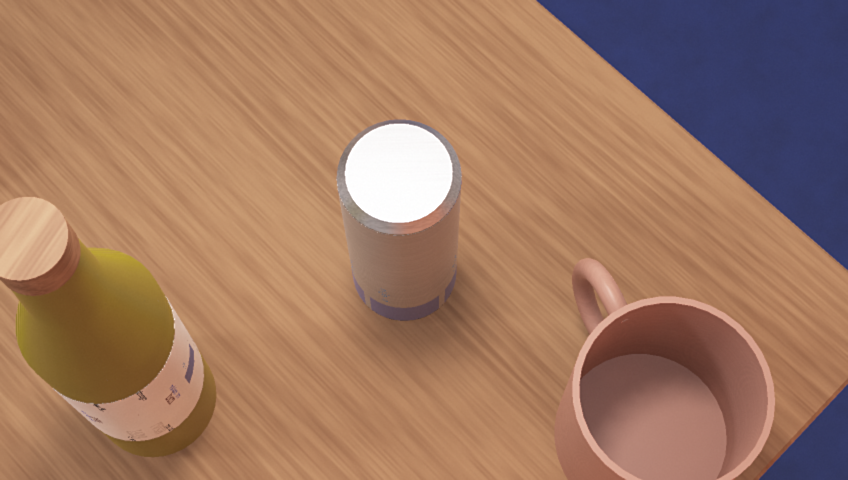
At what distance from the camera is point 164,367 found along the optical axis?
55.3 centimetres

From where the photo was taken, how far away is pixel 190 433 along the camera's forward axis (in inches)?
25.34

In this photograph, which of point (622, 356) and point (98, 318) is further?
point (622, 356)

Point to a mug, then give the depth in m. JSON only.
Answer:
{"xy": [660, 389], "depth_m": 0.661}

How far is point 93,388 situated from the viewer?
52.5 centimetres

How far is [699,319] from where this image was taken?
0.60m

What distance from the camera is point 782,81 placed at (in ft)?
5.10

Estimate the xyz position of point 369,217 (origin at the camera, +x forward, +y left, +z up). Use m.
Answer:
(0.555, 0.023, 0.009)

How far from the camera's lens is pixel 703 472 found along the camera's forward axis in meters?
0.65

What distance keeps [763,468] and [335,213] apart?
0.25 m

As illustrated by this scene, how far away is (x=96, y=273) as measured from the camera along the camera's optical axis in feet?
1.59

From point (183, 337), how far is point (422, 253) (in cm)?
11.0

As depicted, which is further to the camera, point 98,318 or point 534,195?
point 534,195

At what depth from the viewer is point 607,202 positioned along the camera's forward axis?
700mm

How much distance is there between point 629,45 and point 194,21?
91.8cm

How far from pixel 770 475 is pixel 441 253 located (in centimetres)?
90.6

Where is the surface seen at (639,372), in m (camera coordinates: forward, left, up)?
(0.664, -0.107, -0.066)

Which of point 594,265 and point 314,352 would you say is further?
point 314,352
